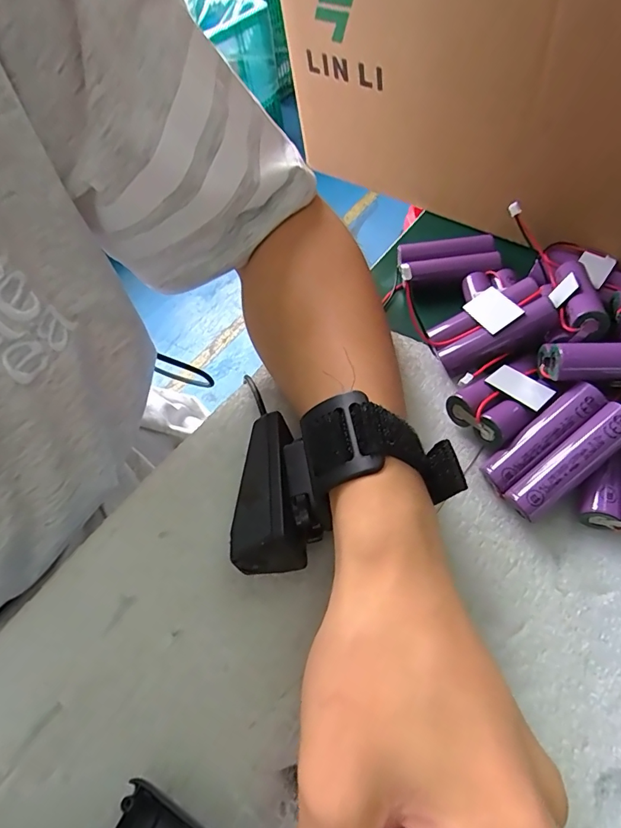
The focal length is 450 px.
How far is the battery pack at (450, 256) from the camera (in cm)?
31.0
